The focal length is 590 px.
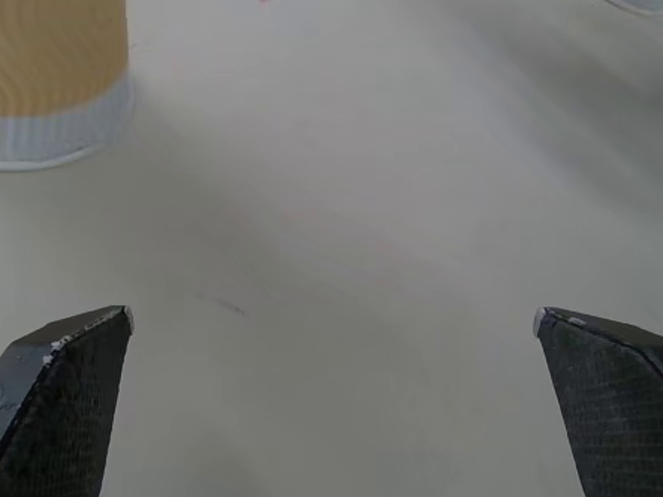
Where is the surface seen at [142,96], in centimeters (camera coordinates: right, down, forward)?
(-6.7, -5.4, 20.8)

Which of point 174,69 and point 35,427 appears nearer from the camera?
point 35,427

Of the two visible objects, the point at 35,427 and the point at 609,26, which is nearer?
the point at 35,427

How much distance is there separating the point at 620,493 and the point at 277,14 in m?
0.24

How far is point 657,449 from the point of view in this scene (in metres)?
0.07

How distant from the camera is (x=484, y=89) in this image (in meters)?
0.28

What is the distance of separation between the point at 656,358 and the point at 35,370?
3.00 inches

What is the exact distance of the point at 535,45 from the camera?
0.32 m

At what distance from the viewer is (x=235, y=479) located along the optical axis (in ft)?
0.44

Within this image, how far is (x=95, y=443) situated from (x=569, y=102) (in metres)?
0.28

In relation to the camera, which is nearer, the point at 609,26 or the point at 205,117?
the point at 205,117

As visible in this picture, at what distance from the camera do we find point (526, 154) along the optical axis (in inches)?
10.28

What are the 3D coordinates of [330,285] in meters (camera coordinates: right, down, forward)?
(-0.001, 0.012, 0.186)

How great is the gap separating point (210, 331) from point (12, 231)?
0.06 metres

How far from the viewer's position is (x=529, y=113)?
0.28 metres

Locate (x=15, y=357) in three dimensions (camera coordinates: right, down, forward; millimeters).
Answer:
(-39, 13, 69)

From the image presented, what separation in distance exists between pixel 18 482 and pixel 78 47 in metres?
0.14

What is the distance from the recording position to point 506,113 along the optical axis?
0.902 ft

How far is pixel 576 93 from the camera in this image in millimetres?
307

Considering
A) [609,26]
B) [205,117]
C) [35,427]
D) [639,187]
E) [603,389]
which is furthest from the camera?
[609,26]

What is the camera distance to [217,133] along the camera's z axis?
20.9 centimetres

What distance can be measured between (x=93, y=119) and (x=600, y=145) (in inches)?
8.78

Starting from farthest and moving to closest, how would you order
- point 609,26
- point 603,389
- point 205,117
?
point 609,26 > point 205,117 > point 603,389
